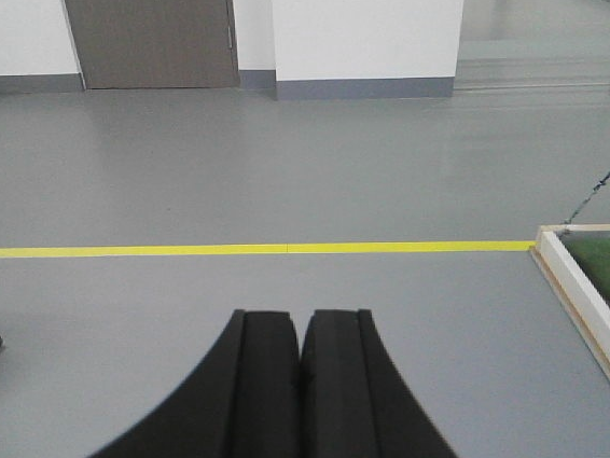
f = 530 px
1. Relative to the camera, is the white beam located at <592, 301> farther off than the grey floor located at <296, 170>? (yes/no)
No
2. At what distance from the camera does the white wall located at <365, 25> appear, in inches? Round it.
About 106 inches.
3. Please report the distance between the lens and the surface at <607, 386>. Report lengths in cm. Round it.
Estimated at 122 centimeters.
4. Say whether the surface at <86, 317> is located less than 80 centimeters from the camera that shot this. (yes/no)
No
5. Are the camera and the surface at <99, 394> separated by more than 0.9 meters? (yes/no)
Yes
